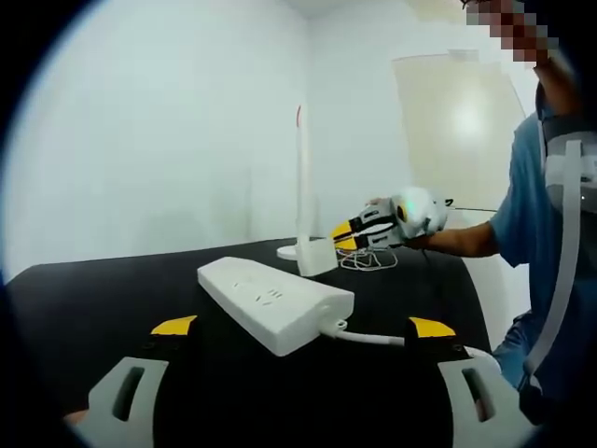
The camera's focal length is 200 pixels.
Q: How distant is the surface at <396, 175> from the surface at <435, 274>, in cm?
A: 52.2 centimeters.
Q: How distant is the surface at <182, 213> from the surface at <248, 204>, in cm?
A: 26.1 centimeters.
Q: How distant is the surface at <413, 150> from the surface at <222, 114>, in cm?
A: 74.6 centimeters.
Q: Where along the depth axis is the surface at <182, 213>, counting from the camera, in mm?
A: 526 millimeters.
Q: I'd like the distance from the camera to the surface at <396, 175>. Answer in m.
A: 0.712 meters.
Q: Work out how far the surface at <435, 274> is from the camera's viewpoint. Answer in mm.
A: 306 millimeters.
